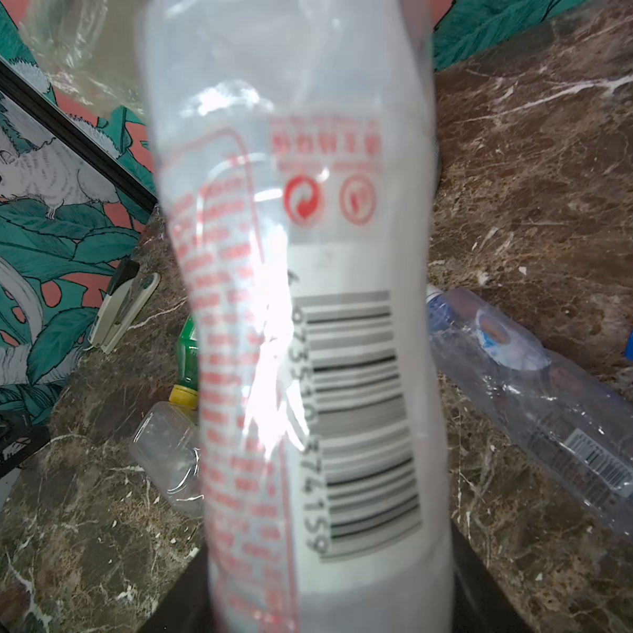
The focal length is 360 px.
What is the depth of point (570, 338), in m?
0.246
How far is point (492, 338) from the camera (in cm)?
22.0
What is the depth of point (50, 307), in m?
0.684
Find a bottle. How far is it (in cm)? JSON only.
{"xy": [605, 451], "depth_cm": 16.6}
